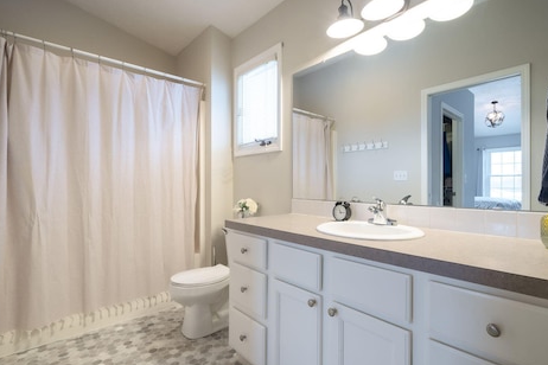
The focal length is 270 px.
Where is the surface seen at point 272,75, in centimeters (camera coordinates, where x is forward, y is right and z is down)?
(217, 1, -83)

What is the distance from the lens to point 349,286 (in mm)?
962

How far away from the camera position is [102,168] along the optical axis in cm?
215

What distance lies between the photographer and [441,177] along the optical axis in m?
1.21

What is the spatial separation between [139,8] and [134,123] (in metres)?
1.05

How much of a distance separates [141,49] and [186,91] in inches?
35.9

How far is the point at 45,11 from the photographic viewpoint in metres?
2.54

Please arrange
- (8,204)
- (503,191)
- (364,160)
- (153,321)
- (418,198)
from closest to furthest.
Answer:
(503,191)
(418,198)
(364,160)
(8,204)
(153,321)

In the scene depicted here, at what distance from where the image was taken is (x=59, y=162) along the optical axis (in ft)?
6.57

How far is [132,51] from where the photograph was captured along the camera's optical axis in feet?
9.55

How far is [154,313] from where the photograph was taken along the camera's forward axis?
232 cm

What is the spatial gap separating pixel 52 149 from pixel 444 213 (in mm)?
2424

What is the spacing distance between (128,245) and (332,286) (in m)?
1.79

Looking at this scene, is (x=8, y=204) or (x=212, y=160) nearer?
(x=8, y=204)

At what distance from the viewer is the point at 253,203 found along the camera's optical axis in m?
2.24

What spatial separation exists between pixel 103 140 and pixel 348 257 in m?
2.04

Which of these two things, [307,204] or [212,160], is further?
[212,160]

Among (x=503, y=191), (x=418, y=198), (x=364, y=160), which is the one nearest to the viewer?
(x=503, y=191)

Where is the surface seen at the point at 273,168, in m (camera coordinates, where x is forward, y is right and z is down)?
(2.15, 0.02, -0.10)

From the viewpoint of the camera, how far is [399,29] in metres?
1.38

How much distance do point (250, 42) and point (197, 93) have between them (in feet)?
2.14

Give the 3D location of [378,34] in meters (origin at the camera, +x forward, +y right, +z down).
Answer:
(1.48, 0.59, -0.81)

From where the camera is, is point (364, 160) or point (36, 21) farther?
point (36, 21)
